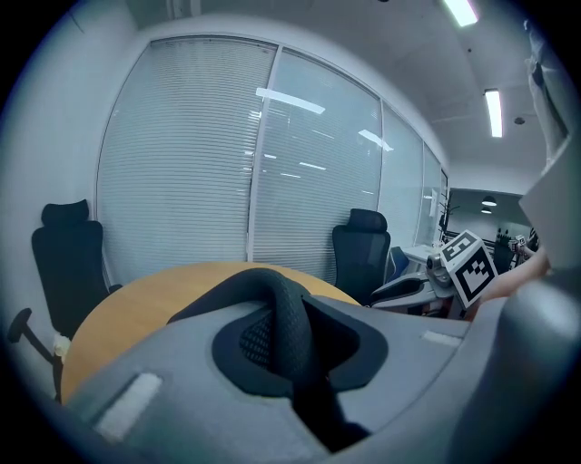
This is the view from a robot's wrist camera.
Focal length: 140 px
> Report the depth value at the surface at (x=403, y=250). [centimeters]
140.5 centimeters.
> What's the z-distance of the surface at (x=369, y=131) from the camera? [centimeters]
96.5 centimeters.
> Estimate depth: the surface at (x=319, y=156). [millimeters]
859 millimeters.
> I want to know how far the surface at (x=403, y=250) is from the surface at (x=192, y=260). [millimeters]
2104 millimeters.
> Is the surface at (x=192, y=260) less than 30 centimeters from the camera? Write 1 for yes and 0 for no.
0
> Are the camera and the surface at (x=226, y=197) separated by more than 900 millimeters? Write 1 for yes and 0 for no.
0
